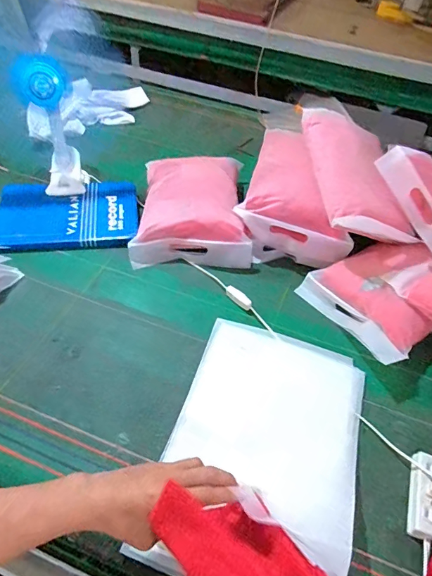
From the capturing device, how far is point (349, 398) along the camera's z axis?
0.663 meters

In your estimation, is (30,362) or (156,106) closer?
(30,362)

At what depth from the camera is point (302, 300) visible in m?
0.796

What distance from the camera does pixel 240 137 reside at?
47.72 inches

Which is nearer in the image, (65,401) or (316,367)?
(65,401)

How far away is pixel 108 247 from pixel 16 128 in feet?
1.918

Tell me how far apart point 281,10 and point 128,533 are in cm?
231.7

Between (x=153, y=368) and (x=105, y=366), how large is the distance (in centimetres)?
7.6

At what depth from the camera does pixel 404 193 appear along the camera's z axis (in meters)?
0.778

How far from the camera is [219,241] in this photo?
814mm

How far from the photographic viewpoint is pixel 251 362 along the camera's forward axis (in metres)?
0.702

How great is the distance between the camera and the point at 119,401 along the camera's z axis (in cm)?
63.3

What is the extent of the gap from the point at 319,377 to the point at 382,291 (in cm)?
19.3

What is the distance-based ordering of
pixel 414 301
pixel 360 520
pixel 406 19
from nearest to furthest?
1. pixel 360 520
2. pixel 414 301
3. pixel 406 19

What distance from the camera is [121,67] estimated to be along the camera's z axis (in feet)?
4.942

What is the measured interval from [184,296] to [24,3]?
2160mm

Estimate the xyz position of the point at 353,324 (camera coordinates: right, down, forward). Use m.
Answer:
(0.243, 0.065, 0.733)

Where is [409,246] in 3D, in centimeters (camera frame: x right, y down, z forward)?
(37.3, -8.0, 80.1)

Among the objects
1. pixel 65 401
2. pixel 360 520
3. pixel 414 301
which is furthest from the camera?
pixel 414 301

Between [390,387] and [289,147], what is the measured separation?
0.509 meters

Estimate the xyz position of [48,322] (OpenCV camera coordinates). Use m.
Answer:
(-0.290, 0.060, 0.717)

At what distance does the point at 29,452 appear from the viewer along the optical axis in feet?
1.981

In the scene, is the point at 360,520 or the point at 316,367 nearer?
the point at 360,520
